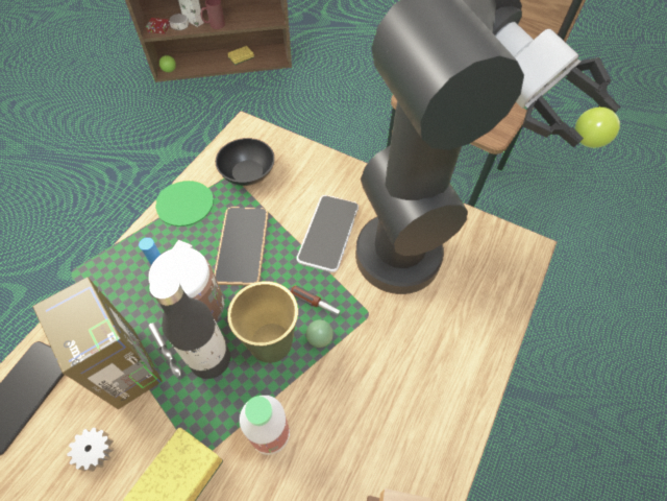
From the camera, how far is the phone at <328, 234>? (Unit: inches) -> 31.7
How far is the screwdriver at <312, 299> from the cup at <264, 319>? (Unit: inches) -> 3.1
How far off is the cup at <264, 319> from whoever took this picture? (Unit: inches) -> 27.9
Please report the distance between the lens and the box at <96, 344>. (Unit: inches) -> 20.9
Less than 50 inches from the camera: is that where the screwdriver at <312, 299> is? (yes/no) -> Yes
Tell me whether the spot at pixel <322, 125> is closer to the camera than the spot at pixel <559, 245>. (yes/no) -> No
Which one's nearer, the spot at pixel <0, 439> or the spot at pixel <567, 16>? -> spot at pixel <0, 439>
